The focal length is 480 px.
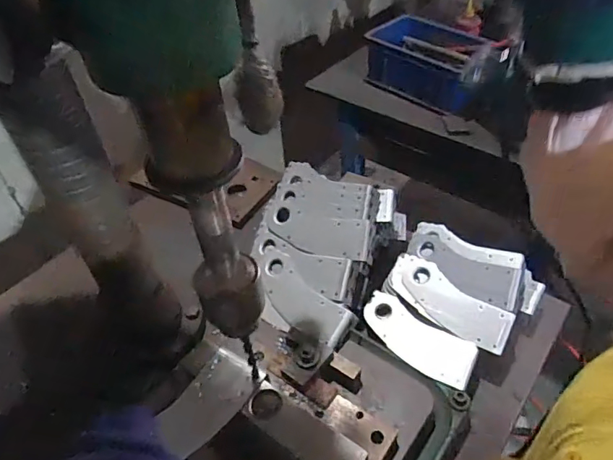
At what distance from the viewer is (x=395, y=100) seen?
122.5 centimetres

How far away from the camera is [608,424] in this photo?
0.769ft

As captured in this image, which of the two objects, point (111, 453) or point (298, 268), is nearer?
point (111, 453)

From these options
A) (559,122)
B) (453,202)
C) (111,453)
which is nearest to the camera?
(559,122)

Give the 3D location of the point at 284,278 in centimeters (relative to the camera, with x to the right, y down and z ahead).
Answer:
(-3.2, 7.1, 70.8)

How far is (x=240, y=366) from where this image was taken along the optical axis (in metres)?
0.499

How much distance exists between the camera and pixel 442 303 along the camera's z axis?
0.690 m

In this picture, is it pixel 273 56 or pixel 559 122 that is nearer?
pixel 559 122

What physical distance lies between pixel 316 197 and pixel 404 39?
75.4 centimetres

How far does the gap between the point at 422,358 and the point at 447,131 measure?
66.7 cm

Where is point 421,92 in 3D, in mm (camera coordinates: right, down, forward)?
(286, -343, 1180)

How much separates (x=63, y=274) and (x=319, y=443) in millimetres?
593

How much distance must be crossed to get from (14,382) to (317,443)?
0.545 m

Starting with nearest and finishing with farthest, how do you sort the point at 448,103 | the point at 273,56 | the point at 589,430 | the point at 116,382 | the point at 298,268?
the point at 589,430
the point at 298,268
the point at 116,382
the point at 448,103
the point at 273,56

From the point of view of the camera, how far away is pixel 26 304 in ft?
2.556

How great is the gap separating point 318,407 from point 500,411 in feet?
0.869

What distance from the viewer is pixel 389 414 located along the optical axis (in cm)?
57.8

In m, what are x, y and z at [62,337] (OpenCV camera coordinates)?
(-0.394, 0.173, 0.783)

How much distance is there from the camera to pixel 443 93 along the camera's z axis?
1.144 m

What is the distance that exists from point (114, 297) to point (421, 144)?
908 mm

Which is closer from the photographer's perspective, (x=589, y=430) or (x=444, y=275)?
(x=589, y=430)

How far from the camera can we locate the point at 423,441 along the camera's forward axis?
1.865 ft

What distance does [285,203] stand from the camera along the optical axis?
2.485 ft
